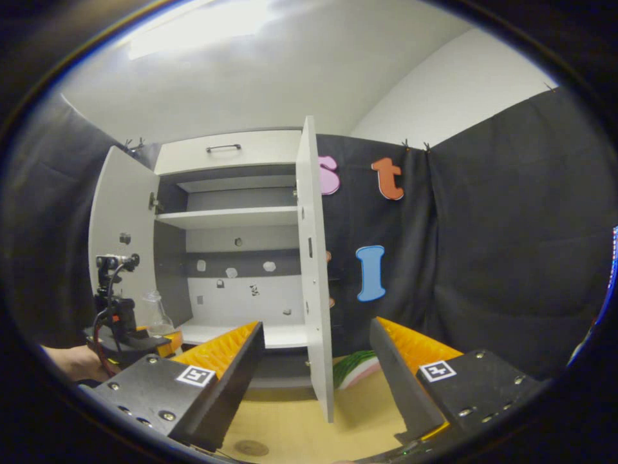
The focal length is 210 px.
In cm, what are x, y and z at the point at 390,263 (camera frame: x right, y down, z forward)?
(41.9, 18.5, 99.0)

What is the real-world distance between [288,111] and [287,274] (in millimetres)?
2130

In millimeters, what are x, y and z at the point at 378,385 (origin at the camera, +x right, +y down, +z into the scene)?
(271, 688, 571)

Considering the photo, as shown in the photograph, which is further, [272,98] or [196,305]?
[272,98]

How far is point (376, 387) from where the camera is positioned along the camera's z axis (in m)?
0.56

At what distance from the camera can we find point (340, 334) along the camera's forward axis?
2.945ft

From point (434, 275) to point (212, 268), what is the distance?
1.15 metres

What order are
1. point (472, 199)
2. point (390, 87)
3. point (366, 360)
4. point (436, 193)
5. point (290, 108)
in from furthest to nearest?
point (290, 108), point (390, 87), point (436, 193), point (472, 199), point (366, 360)

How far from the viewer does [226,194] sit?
82.0 centimetres

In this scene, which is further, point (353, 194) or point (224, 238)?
point (353, 194)

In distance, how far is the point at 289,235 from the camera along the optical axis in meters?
0.85

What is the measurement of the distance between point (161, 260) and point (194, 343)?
1.051 feet

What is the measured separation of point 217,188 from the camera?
30.64 inches

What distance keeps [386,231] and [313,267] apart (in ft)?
2.49

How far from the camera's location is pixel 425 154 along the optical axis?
44.46 inches

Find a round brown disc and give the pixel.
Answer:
(252, 447)

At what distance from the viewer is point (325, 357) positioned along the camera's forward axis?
0.29 m

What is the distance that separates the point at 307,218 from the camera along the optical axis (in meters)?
0.40
